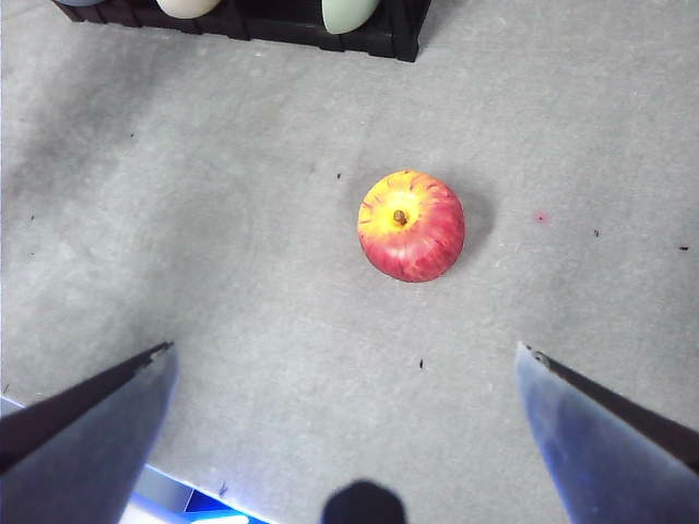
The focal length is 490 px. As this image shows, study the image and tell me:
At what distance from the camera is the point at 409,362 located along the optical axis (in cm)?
34.1

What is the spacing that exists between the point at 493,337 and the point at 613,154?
0.157m

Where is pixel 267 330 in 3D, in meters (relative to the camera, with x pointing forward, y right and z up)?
(0.374, -0.069, -0.053)

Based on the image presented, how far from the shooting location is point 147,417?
0.106m

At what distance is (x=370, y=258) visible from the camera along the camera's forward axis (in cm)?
32.1

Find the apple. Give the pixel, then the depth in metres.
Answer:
(411,227), 0.307 metres

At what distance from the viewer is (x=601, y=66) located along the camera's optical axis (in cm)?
37.4

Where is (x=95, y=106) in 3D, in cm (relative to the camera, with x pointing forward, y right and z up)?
(49.5, -26.2, 15.4)

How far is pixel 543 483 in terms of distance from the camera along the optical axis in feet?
0.982

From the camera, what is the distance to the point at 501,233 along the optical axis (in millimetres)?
354

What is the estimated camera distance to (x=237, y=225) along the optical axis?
1.342ft

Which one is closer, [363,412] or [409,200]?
[409,200]

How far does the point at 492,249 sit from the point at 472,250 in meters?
0.014

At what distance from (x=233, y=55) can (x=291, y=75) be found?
0.070m

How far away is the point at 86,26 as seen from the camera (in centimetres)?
53.7

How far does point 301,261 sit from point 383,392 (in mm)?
119

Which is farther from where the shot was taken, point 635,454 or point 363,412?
point 363,412

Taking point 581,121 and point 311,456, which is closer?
point 311,456
